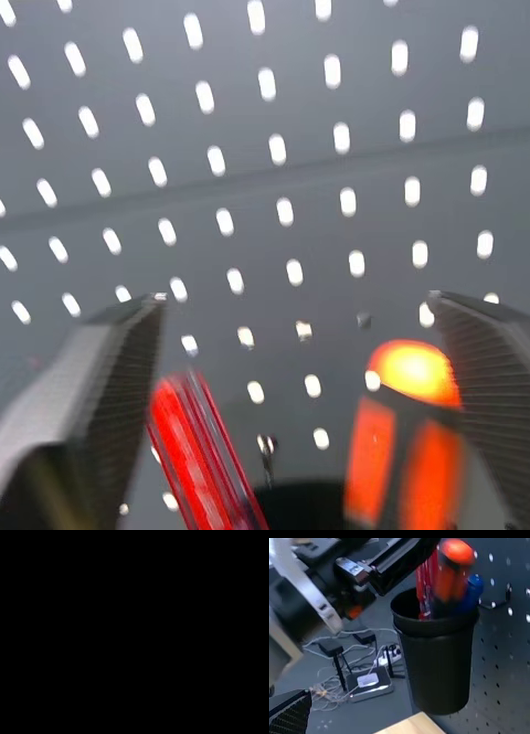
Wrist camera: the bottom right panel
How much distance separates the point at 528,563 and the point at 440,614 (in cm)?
8.7

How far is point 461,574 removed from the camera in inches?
12.27

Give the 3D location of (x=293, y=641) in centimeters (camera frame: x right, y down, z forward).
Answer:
(-7.4, 0.4, 25.4)

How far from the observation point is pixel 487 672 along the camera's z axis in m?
0.45

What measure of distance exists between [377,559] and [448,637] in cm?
10.6

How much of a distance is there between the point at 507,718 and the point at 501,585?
0.590ft

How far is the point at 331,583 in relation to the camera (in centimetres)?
26.1

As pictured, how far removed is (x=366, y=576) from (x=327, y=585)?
0.094 ft

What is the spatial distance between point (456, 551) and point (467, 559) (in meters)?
0.01

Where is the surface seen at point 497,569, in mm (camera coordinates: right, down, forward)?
(94, -64, 359)

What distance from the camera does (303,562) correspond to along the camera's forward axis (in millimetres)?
254

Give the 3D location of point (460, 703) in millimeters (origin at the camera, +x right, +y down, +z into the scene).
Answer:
(66, 74, 396)

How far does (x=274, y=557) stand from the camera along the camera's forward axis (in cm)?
23.5

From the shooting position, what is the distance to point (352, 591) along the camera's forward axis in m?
0.27

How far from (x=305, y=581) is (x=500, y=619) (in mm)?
216

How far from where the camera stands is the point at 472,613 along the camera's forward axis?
0.34 metres

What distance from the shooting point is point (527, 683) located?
15.03 inches

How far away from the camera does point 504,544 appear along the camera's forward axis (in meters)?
0.34
